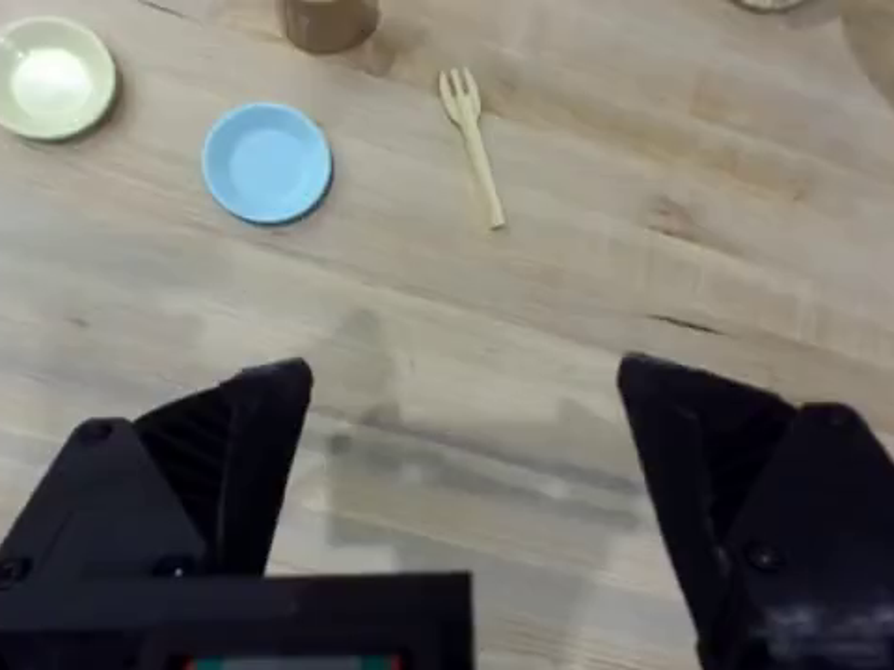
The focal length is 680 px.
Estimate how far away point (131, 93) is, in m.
0.433
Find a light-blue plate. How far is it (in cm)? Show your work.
Position in the image: (267, 149)
Opposite edges: (203, 163), (332, 163)
Apparent span = 332 - 203 = 129 px
Physical span: about 7.9 cm
Distance = focal length * physical span / apparent span = 680 * 7.9 / 129 = 41.6 cm
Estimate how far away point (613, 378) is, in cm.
45.5
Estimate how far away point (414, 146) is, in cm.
45.6
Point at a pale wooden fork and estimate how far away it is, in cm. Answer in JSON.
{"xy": [457, 82], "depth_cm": 46.1}
